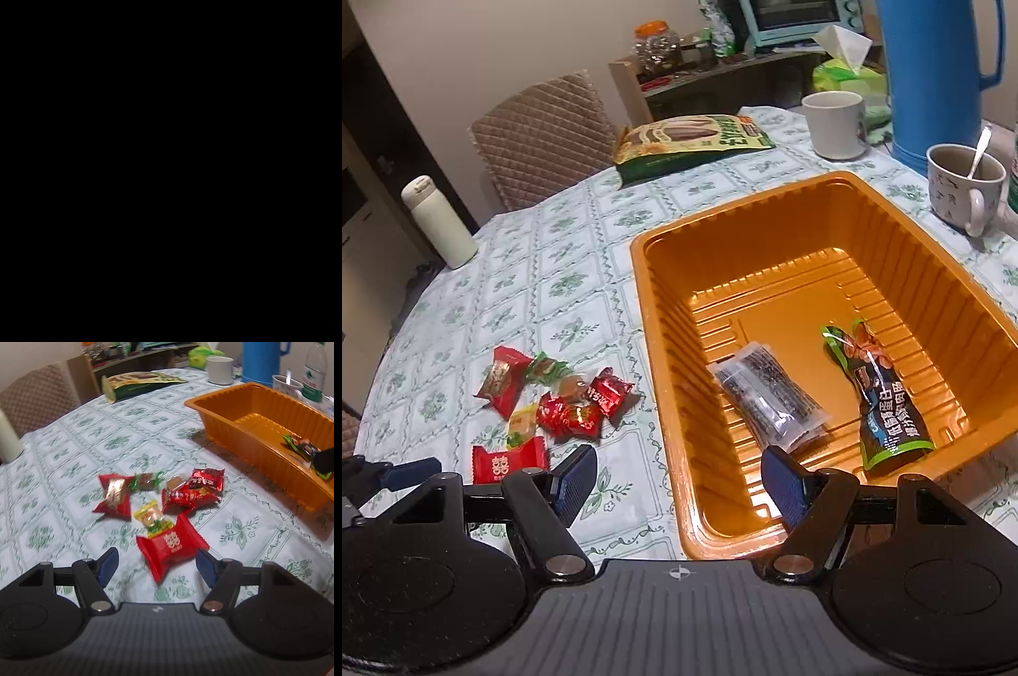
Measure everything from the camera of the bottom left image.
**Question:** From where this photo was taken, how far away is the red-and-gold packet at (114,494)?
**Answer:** Approximately 22.2cm

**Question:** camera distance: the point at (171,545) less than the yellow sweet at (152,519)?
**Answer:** Yes

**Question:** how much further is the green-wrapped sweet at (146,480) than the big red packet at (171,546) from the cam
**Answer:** Approximately 7.1cm

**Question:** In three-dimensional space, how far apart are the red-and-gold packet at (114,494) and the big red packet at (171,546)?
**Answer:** Approximately 9.7cm

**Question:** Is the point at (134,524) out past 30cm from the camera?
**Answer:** No

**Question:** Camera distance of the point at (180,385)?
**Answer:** Approximately 49.1cm

